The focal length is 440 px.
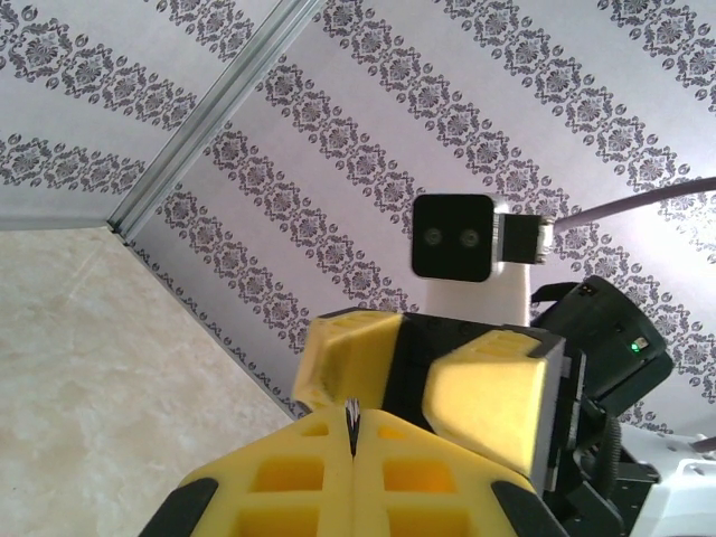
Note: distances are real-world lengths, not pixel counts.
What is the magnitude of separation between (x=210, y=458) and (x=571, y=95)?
660 mm

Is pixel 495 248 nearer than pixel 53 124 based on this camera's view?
Yes

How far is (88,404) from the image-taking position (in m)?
0.41

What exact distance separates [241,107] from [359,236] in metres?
0.28

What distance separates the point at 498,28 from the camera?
0.62m

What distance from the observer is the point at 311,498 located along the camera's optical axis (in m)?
0.06

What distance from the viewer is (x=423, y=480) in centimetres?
7.4

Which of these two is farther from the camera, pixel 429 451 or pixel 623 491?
pixel 623 491

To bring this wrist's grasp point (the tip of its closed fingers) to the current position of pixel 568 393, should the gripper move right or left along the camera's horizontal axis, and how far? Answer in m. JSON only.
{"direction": "right", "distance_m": 0.088}

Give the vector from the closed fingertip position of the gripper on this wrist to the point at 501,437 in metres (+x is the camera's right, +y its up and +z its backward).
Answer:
(0.042, -0.012, -0.029)

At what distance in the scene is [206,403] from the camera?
53.8cm

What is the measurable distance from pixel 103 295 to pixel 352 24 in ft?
1.71

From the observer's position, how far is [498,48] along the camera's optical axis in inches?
24.51

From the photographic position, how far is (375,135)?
668 mm

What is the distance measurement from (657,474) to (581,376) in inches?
5.80

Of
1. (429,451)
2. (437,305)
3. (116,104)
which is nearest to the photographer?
(429,451)

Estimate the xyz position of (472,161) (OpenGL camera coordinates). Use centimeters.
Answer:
(18.0, 16.3, -64.7)

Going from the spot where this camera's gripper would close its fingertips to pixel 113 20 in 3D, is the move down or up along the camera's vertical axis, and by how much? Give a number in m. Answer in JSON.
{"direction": "up", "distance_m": 0.302}

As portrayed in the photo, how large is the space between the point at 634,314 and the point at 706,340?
1.744 feet

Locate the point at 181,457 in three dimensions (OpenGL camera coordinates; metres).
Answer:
(-0.173, -0.190, -0.449)

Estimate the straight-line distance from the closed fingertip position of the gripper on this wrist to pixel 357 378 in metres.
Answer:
0.07

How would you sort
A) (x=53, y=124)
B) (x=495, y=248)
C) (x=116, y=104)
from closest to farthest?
(x=495, y=248) < (x=53, y=124) < (x=116, y=104)

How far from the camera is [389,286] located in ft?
2.27

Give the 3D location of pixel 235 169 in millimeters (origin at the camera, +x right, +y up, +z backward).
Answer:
(-187, 167, -714)

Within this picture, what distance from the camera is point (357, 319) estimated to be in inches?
7.09

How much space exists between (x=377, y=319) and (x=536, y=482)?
0.08 metres

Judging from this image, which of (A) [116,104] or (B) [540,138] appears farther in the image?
(B) [540,138]
